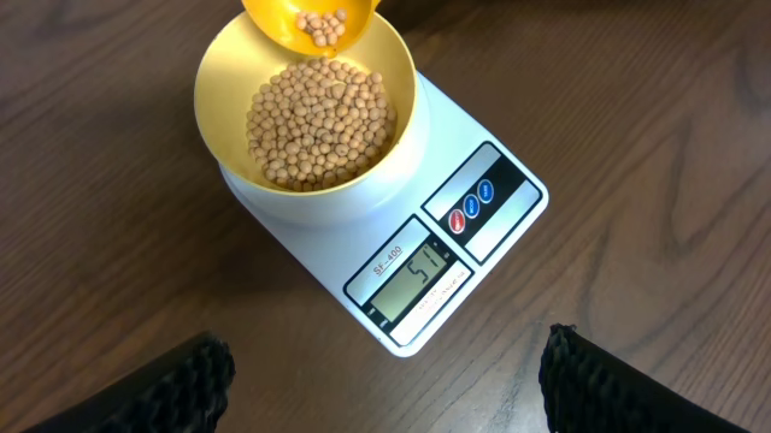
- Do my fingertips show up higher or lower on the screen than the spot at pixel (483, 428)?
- In the image, the fingertips appear higher than the spot at pixel (483, 428).
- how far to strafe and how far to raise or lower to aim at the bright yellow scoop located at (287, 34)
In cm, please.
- Left: 6 centimetres, up: 7 centimetres.
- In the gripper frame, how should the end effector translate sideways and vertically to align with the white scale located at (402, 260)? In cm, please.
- Right: 1 centimetre, down: 6 centimetres.
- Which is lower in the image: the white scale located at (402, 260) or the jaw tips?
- The jaw tips are lower in the image.
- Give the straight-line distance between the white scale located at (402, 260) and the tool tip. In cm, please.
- Roughly 16 centimetres.
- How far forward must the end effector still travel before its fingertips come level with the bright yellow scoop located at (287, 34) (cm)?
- Roughly 18 centimetres.
